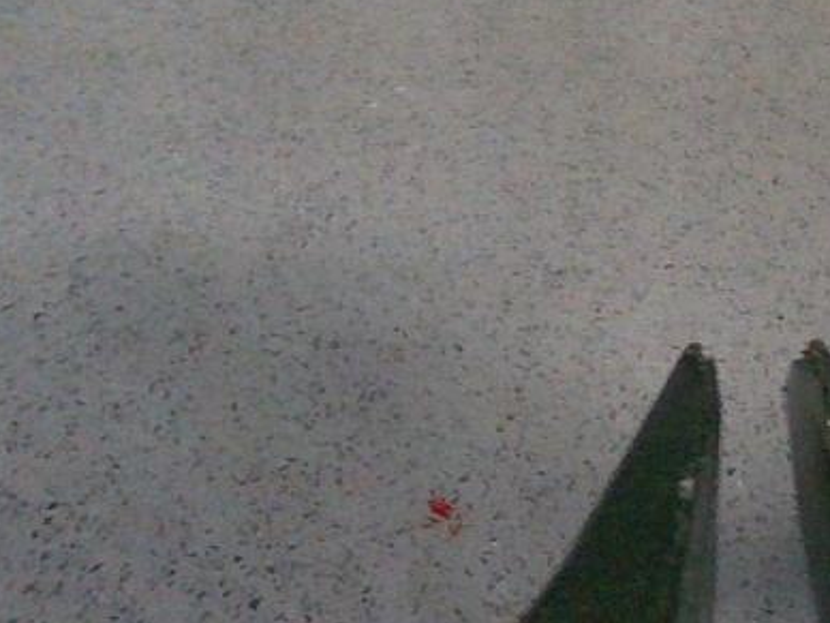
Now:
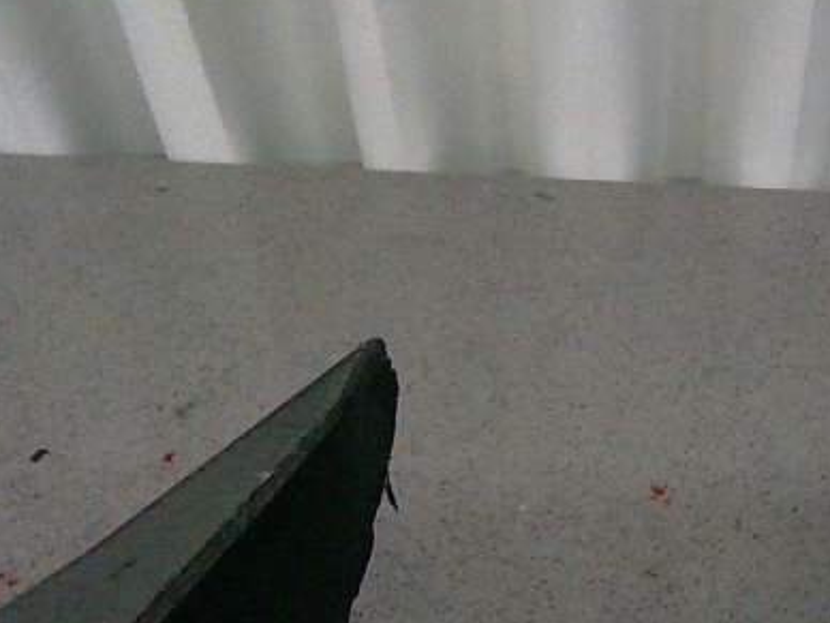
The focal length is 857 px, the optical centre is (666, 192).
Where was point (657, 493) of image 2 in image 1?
[439, 513]
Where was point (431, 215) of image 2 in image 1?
[153, 16]
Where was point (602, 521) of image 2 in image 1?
[328, 577]
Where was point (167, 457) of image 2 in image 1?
out of view
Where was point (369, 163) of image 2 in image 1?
out of view
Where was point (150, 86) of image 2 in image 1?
out of view
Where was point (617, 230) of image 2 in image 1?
[442, 39]
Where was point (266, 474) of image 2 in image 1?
on the gripper
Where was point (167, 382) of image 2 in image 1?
out of view
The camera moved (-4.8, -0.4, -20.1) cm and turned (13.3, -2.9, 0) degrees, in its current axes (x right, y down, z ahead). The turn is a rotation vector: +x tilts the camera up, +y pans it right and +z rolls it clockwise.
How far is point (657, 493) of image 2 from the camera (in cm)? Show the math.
In image 1: (439, 513)
Lens distortion: small
Without the rotation = (439, 513) rotated by (-13.3, 2.9, 0) degrees = (460, 760)
Disparity in y = 760 - 493 = 267 px
Pixels from centre = 760 - 192 = 568 px
Depth = (focal length × move down - pixels from centre × move ahead) / disparity = (857 × (-0.4) - 568 × (-20.1)) / 267 = (-342.8 - (-11416.8)) / 267 = 11074 / 267 = 41.5 cm
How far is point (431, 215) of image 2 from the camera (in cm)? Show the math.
In image 1: (153, 16)
Lens distortion: small
Without the rotation = (153, 16) rotated by (-13.3, 2.9, 0) degrees = (220, 219)
Disparity in x = 220 - 431 = -211 px
Pixels from centre = 220 - 666 = -446 px
Depth = (focal length × move right - pixels from centre × move ahead) / disparity = (857 × (-4.8) - (-446) × (-20.1)) / (-211) = (-4113.6 - 8964.6) / (-211) = -13078.2 / (-211) = 62.0 cm
